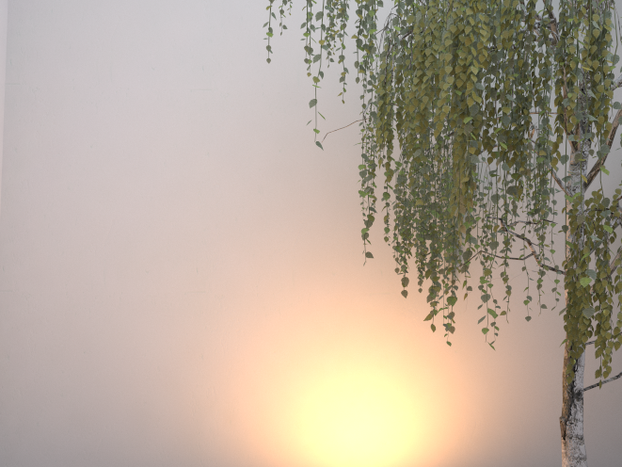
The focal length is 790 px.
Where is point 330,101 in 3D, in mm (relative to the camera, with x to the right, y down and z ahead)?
(84, -579, 3617)

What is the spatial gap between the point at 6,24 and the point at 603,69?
2745mm

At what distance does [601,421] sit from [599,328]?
153cm

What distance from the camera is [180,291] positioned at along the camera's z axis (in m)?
3.60

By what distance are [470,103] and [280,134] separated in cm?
182

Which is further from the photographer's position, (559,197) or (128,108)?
(128,108)

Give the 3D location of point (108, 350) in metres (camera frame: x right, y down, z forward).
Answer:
(-0.83, 0.51, 3.60)

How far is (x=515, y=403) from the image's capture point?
3377mm

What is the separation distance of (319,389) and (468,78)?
1859 mm

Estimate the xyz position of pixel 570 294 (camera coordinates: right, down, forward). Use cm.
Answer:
(75, 17, 222)

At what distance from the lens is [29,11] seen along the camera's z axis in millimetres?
3798

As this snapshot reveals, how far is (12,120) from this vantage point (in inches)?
148

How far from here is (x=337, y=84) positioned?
362 cm

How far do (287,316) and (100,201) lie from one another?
36.8 inches

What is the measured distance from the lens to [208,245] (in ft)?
11.8

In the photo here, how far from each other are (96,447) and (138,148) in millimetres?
1286

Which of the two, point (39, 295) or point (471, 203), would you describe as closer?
point (471, 203)

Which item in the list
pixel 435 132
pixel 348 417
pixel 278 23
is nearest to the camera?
pixel 435 132

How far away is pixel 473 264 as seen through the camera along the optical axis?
347cm

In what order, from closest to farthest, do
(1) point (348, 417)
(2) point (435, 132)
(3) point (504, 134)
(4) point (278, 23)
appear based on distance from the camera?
(2) point (435, 132) → (3) point (504, 134) → (1) point (348, 417) → (4) point (278, 23)

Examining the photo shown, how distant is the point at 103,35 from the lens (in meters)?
3.75

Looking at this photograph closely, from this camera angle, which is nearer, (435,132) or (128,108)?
(435,132)

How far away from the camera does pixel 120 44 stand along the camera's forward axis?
3.74 meters
